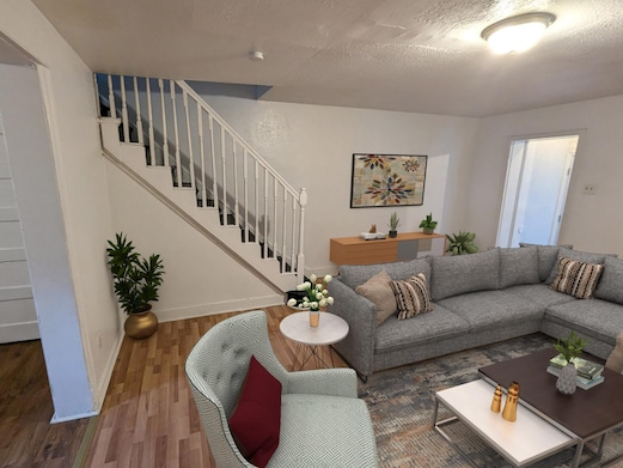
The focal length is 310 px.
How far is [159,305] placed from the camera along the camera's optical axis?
3.17 meters

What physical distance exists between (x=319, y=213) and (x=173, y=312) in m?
2.45

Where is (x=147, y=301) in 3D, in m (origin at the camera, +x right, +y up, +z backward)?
(-1.58, -0.65, -2.79)

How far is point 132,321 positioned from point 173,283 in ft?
1.86

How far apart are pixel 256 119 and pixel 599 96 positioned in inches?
161

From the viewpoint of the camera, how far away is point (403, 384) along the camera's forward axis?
7.80 feet

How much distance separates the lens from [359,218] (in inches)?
196

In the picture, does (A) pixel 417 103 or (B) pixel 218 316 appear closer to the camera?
(B) pixel 218 316

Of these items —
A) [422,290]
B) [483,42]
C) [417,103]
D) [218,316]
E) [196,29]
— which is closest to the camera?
[196,29]

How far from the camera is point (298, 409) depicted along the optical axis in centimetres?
145

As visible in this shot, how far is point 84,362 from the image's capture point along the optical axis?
1.80 metres

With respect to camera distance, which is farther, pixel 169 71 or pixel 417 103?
pixel 417 103

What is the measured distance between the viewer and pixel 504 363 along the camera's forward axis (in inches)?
84.1

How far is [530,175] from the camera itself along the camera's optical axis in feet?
17.8

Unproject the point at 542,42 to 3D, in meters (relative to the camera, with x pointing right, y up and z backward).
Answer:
(1.58, 1.32, -2.33)

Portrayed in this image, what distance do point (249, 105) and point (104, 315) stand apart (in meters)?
2.97

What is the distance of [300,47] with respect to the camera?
2.23m

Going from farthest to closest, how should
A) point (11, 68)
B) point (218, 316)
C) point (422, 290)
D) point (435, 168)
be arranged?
point (435, 168), point (218, 316), point (422, 290), point (11, 68)

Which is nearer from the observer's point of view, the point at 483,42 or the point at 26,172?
the point at 26,172

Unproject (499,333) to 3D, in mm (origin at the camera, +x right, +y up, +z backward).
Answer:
(1630, -882, -2835)

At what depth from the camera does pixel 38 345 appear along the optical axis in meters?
2.55

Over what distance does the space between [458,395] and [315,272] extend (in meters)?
3.05

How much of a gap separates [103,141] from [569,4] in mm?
3436
